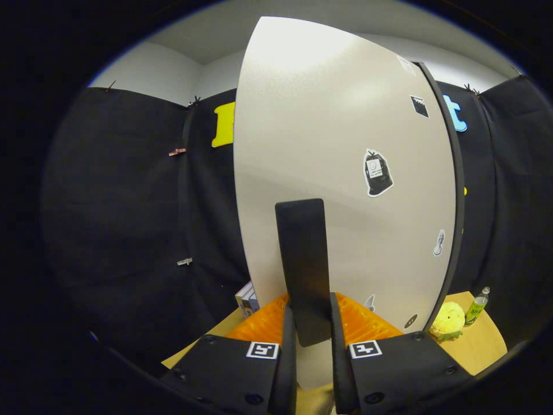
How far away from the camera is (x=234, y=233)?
84.6cm

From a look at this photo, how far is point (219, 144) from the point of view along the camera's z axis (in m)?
0.933

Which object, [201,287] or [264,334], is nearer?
[264,334]

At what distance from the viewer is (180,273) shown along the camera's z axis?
89.7cm

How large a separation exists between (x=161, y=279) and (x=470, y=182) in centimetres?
165.8

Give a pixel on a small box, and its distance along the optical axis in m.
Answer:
[246,298], 0.518 m

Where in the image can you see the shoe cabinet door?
[340, 172]

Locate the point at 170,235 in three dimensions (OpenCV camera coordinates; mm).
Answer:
(-585, 161, 905)

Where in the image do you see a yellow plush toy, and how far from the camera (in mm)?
[447,319], 269 mm

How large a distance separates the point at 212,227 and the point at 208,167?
1.145ft

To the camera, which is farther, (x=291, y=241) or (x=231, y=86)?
(x=231, y=86)

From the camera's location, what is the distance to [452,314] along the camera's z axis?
0.888ft

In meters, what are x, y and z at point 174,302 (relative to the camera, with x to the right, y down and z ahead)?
(-0.605, 0.573, 0.808)

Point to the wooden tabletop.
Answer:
[475,346]

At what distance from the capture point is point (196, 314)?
879mm

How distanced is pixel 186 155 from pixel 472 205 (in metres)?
1.573

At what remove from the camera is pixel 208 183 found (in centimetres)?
90.1

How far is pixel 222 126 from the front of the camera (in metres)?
0.926

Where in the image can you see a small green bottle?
(478, 308)

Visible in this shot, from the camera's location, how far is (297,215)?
0.109 meters

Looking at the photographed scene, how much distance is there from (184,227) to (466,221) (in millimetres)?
1505

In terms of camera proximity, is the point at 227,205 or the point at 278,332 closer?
the point at 278,332
